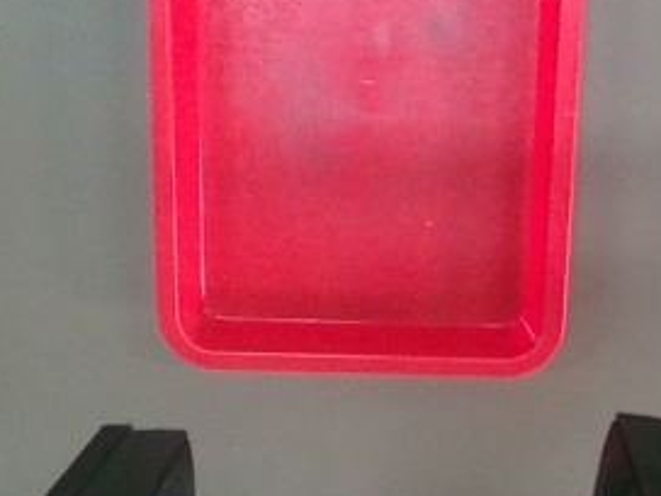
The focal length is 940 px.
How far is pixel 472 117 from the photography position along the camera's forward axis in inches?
23.69

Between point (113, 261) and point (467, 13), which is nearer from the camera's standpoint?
point (467, 13)

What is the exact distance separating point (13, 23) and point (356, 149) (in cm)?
23.4

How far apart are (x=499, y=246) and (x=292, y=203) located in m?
0.140

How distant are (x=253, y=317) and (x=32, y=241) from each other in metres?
0.156

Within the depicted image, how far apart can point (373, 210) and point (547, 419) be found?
0.633ft

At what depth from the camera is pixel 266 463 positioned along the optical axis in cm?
69.4

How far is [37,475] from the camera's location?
71.8cm

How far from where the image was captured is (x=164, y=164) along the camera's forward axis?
0.610 metres

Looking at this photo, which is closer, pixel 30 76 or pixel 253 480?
pixel 30 76

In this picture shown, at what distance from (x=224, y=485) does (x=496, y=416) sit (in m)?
0.199

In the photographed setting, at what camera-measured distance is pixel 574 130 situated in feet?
1.865

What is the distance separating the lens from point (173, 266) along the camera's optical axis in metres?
0.627

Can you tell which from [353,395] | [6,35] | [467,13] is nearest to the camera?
[467,13]

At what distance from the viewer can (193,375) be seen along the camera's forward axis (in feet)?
2.234

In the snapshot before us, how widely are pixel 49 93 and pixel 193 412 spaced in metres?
0.238

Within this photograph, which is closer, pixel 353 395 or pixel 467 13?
pixel 467 13

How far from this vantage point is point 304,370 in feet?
2.103

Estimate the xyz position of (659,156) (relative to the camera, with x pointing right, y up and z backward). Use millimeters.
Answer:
(216, 59, -595)

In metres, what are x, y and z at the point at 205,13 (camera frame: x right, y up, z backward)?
(-0.079, 0.150, -0.603)

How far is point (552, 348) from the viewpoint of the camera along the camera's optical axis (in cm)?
61.4

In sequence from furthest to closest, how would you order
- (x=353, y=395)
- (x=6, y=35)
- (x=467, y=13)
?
(x=353, y=395) > (x=6, y=35) > (x=467, y=13)

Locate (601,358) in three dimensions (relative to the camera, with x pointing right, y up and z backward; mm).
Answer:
(187, -76, -641)
